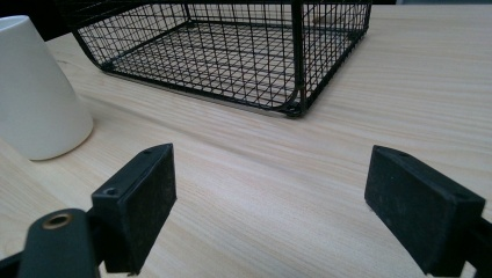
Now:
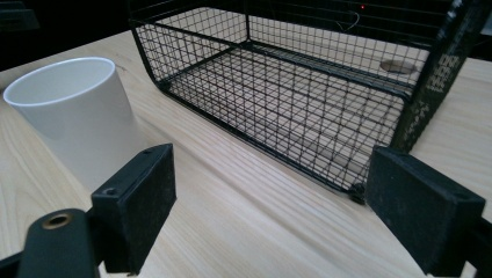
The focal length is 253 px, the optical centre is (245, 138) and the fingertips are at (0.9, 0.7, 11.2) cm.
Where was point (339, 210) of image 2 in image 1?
[274, 127]
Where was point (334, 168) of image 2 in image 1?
[268, 96]
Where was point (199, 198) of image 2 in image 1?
[142, 144]
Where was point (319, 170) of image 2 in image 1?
[253, 99]
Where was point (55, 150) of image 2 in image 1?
out of view
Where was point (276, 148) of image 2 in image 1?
[213, 92]
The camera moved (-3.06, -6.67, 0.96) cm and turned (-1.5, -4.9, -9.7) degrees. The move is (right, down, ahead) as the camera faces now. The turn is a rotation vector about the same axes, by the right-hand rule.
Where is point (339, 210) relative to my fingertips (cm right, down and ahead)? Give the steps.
Same point in image 1: (274, 127)
Lens distortion: small
With the camera's turn undone = (274, 127) rotated by (1.5, 4.9, 9.7) degrees = (298, 127)
Shift in y = 127 - 210 = -83 px
Pixels from centre = 127 - 138 = -11 px
Depth = (focal length * move down - pixels from centre * move ahead) / shift = (253 * (-6.67) - (-11) * 0.96) / (-83) = (-1687.51 - (-10.56)) / (-83) = -1676.95 / (-83) = 20.2 cm
Right of the camera = (x - centre x) * depth / focal length = (339 - 245) * 20.2 / 253 = 7.5 cm
Down from the camera = (y - centre y) * depth / focal length = (210 - 138) * 20.2 / 253 = 5.7 cm
Offset = (right, down, depth) - fingertips = (7.5, 5.7, 20.2) - (0.9, 0.7, 11.2) = (6.6, 5.0, 9.0) cm
Between the fingers? no
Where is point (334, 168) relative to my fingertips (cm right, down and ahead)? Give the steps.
Same point in image 1: (268, 96)
Lens distortion: small
With the camera's turn undone = (268, 96) rotated by (1.5, 4.9, 9.7) degrees = (298, 95)
Shift in y = 95 - 168 = -73 px
Pixels from centre = 95 - 138 = -43 px
Depth = (focal length * move down - pixels from centre * move ahead) / shift = (253 * (-6.67) - (-43) * 0.96) / (-73) = (-1687.51 - (-41.28)) / (-73) = -1646.23 / (-73) = 22.6 cm
Right of the camera = (x - centre x) * depth / focal length = (334 - 245) * 22.6 / 253 = 8.0 cm
Down from the camera = (y - centre y) * depth / focal length = (168 - 138) * 22.6 / 253 = 2.7 cm
Offset = (right, down, depth) - fingertips = (8.0, 2.7, 22.6) - (0.9, 0.7, 11.2) = (7.1, 2.0, 11.4) cm
Between the fingers? no
